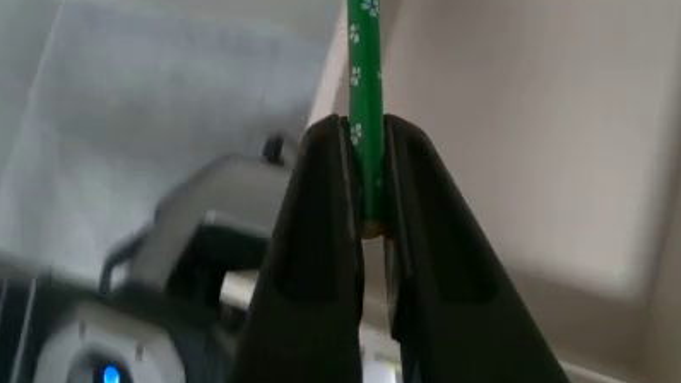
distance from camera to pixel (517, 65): 600 mm
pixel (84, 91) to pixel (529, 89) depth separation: 635 mm
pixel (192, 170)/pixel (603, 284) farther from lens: pixel (192, 170)
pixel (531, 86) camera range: 596 mm
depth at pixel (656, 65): 560 mm
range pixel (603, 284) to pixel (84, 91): 1114 mm
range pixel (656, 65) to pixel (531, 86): 120 mm
